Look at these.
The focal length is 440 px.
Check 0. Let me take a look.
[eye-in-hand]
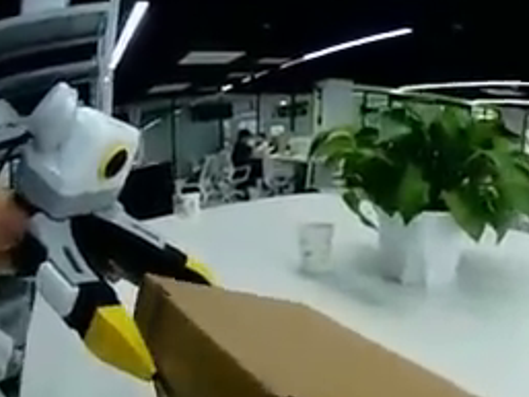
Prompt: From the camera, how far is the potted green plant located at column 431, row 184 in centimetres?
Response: 60.7 cm.

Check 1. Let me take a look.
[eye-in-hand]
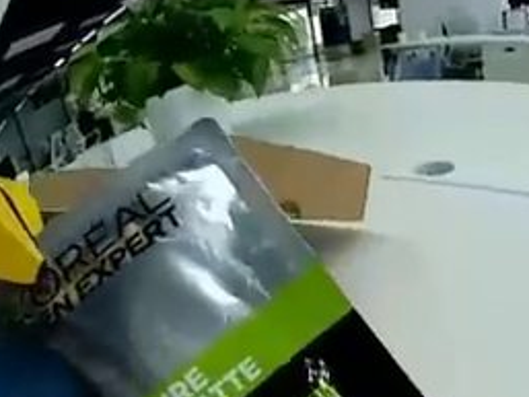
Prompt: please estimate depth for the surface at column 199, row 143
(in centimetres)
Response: 14.4 cm.

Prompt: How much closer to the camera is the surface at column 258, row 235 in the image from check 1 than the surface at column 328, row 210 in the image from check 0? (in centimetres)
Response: 131.8 cm.

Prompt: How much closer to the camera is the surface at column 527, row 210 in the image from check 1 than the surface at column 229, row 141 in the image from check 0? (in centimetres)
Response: 650.1 cm.

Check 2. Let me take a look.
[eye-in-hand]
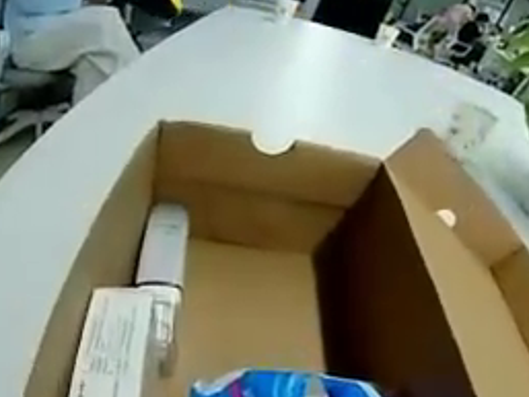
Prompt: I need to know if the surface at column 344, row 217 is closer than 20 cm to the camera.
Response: No.

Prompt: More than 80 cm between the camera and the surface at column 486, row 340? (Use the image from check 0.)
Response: No.

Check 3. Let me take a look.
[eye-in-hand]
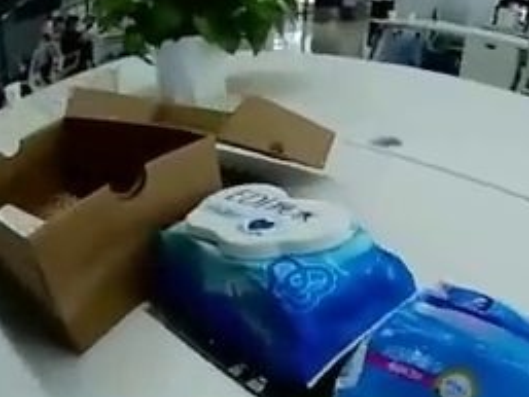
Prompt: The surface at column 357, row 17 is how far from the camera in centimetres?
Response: 531.5 cm.

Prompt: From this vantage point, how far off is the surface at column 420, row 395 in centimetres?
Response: 15.4 cm.

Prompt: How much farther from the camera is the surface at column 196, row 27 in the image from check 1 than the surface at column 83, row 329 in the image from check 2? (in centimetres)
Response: 47.6 cm.

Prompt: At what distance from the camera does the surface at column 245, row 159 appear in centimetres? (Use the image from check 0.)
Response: 636.1 cm.

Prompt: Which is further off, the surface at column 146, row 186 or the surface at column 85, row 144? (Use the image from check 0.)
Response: The surface at column 146, row 186.

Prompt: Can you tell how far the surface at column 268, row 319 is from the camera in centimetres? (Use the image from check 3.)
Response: 21.1 cm.

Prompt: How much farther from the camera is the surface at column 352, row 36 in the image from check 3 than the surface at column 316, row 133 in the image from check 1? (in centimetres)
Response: 449.7 cm.

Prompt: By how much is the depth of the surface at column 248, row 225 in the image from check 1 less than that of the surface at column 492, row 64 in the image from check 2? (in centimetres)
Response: 483.2 cm.

